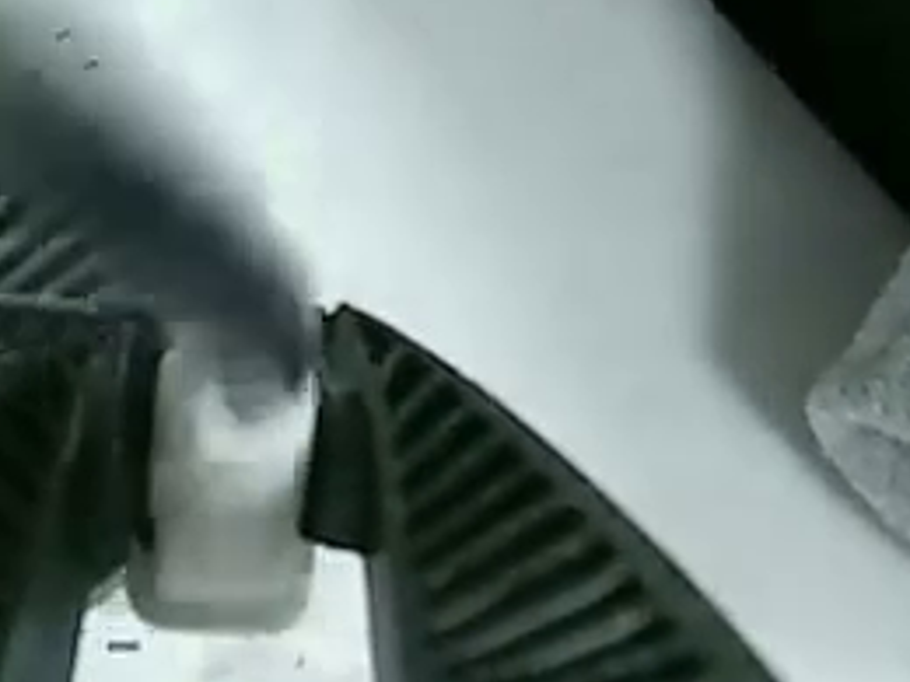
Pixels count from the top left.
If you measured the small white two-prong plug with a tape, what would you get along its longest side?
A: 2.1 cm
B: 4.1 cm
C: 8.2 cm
A: 2.1 cm
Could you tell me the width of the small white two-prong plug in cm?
1.2 cm
